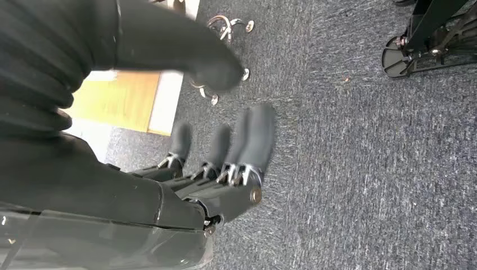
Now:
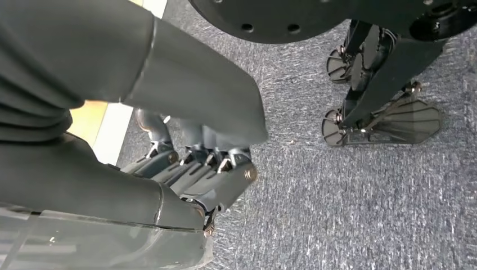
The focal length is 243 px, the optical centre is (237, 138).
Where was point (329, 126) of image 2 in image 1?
[391, 56]
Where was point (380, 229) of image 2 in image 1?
[453, 163]
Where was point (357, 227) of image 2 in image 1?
[423, 163]
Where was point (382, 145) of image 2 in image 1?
[460, 68]
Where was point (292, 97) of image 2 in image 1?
[346, 32]
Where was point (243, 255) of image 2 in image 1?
[296, 197]
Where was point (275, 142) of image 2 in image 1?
[328, 83]
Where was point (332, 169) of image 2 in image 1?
[393, 103]
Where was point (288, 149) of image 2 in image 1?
[342, 89]
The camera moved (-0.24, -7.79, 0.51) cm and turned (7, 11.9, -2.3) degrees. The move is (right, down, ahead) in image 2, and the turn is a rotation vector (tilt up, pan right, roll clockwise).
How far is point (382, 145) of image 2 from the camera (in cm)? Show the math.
Match in image 1: (460, 68)
Lens distortion: small
Without the rotation = (460, 68) rotated by (-7, -11.9, 2.3) degrees = (379, 113)
Shift in y = 113 − 145 = -32 px
Pixels from centre = 113 − 138 = -25 px
Depth = (focal length × move down − pixels from centre × move ahead) / shift = (243 × (-7.79) − (-25) × 0.51) / (-32) = (-1892.97 − (-12.75)) / (-32) = -1880.22 / (-32) = 58.8 cm
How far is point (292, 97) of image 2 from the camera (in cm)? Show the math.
Match in image 1: (346, 32)
Lens distortion: small
Without the rotation = (346, 32) rotated by (-7, -11.9, 2.3) degrees = (290, 74)
Shift in y = 74 − 97 = -23 px
Pixels from centre = 74 − 138 = -64 px
Depth = (focal length × move down − pixels from centre × move ahead) / shift = (243 × (-7.79) − (-64) × 0.51) / (-23) = (-1892.97 − (-32.64)) / (-23) = -1860.33 / (-23) = 80.9 cm
